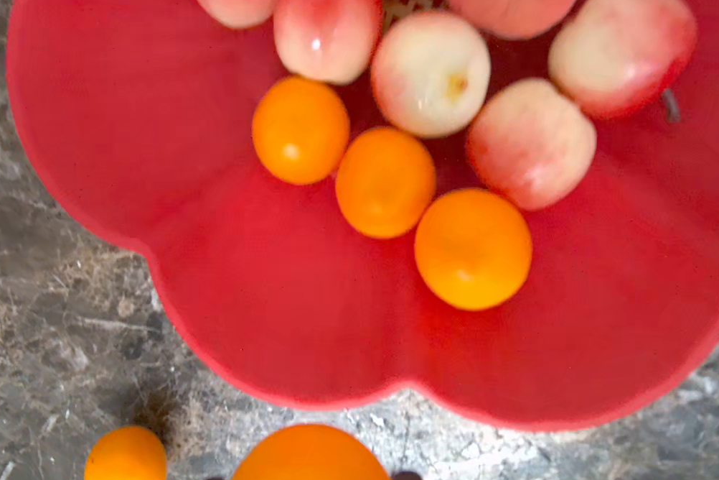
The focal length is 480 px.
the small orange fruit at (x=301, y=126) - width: 3.2 centimeters
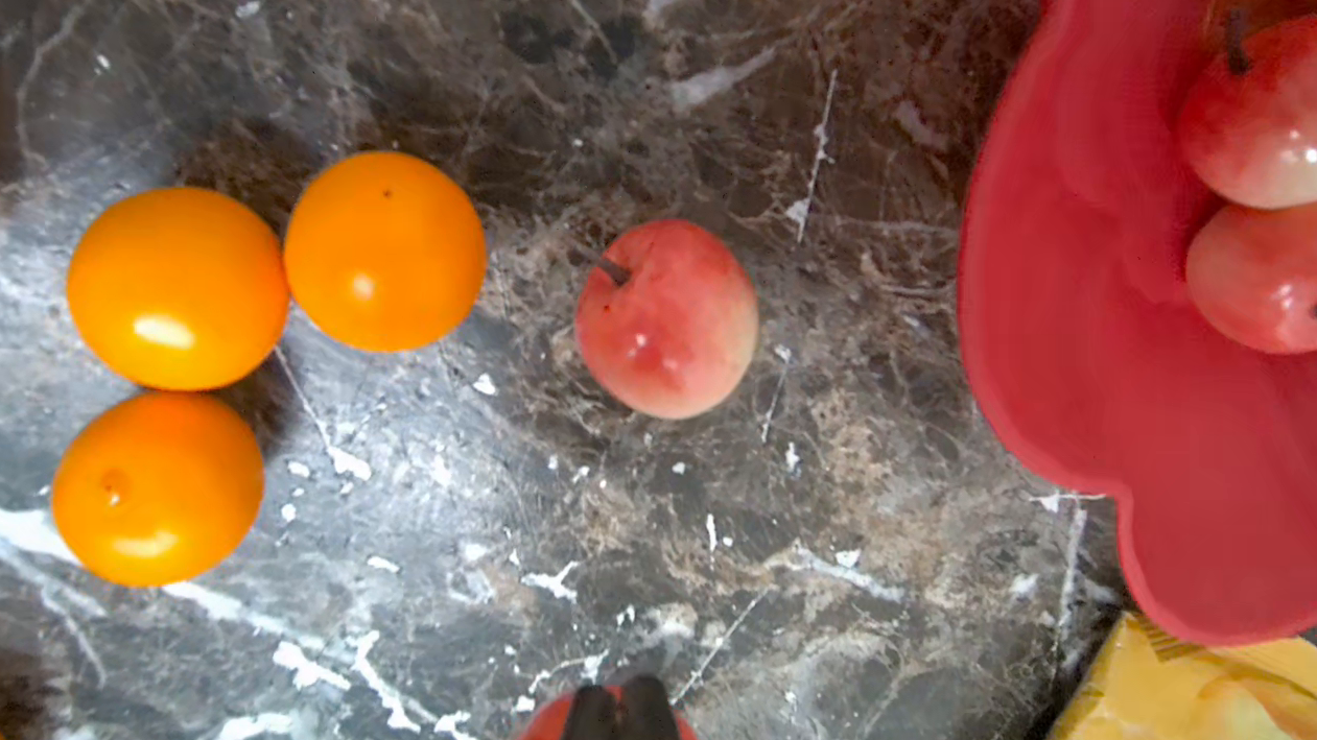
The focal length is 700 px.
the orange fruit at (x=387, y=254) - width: 3.3 centimeters
